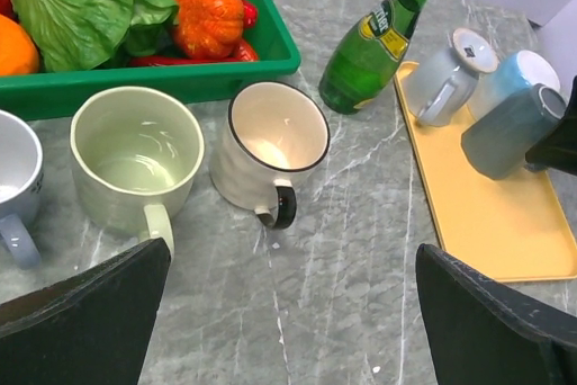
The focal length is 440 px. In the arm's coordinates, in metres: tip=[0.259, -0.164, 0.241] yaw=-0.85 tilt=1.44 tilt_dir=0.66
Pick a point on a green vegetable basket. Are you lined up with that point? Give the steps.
Green vegetable basket: pixel (41, 96)
Going straight down, the gripper lands at: (171, 365)
Offset right in the picture ~ -0.137 m
Offset up in the picture ~ 0.176 m
Picture right, in the arm's axes = (cos(yaw), sin(yaw)) = (cos(-0.85), sin(-0.85)) = (0.660, -0.751)
Picture up, in the arm's axes = (-sin(yaw), cos(yaw)) = (0.751, 0.660)
Move = offset right * picture right + offset up * picture up = -0.137 * (0.660, -0.751) + 0.176 * (0.751, 0.660) = (0.042, 0.219) m
New position = tip + move = (0.259, -0.164) + (0.042, 0.219) = (0.301, 0.055) m
Distance to move = sqrt(0.042**2 + 0.219**2) = 0.223 m
Lined up (within 0.02 m)? 0.223 >= 0.02, so no
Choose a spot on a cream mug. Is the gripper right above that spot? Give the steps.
Cream mug: pixel (135, 140)
Going straight down, the gripper lands at: (171, 365)
Offset right in the picture ~ -0.063 m
Offset up in the picture ~ 0.167 m
Picture right, in the arm's axes = (cos(yaw), sin(yaw)) = (cos(-0.85), sin(-0.85)) = (0.660, -0.751)
Picture up, in the arm's axes = (-sin(yaw), cos(yaw)) = (0.751, 0.660)
Move = offset right * picture right + offset up * picture up = -0.063 * (0.660, -0.751) + 0.167 * (0.751, 0.660) = (0.084, 0.158) m
New position = tip + move = (0.259, -0.164) + (0.084, 0.158) = (0.343, -0.006) m
Distance to move = sqrt(0.084**2 + 0.158**2) = 0.179 m
Lined up (within 0.02 m)? 0.179 >= 0.02, so no
